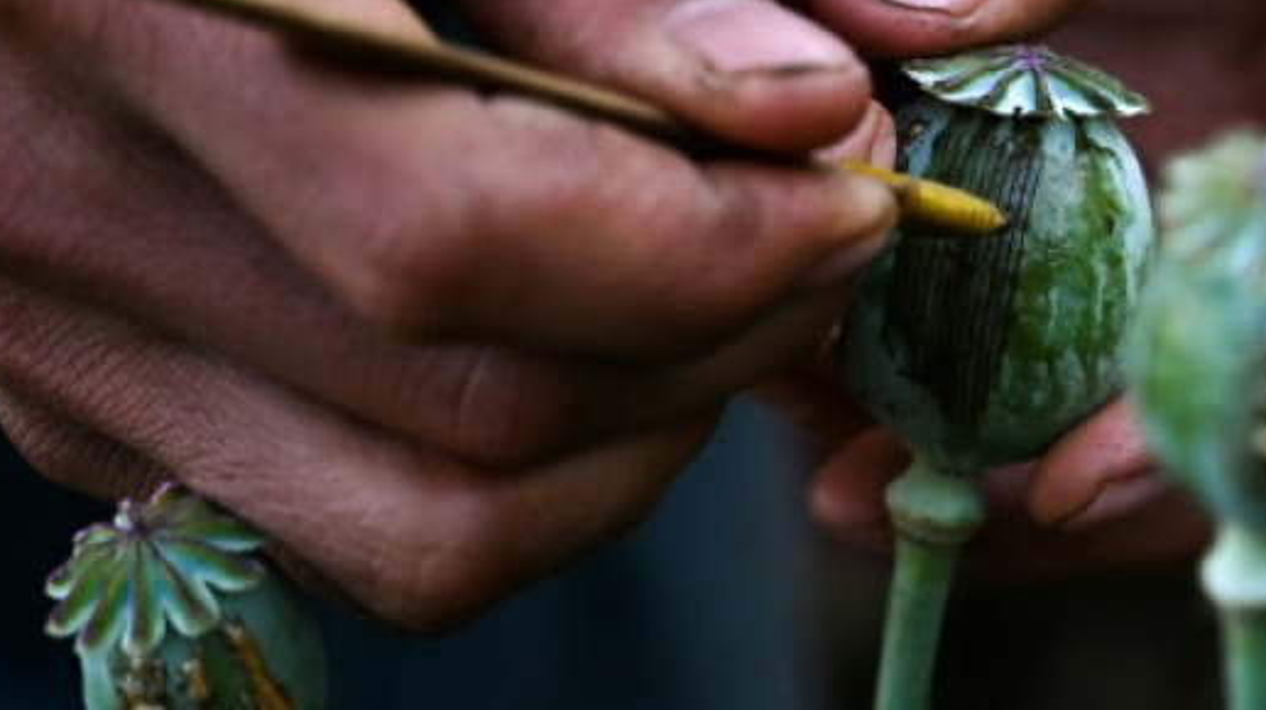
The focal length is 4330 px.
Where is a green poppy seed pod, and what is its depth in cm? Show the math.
Position in the image: (1015, 285)
Opposite edges: (956, 471), (1054, 55)
Size in the image = √((1054 − 956)² + (471 − 55)²) = 427 px
Actual size ≈ 4.4 cm
Depth = focal length × actual size ÷ size in the image = 4330 × 4.4 ÷ 427 = 44.6 cm
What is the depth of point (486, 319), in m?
0.406
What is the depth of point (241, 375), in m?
0.434
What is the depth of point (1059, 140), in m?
0.446
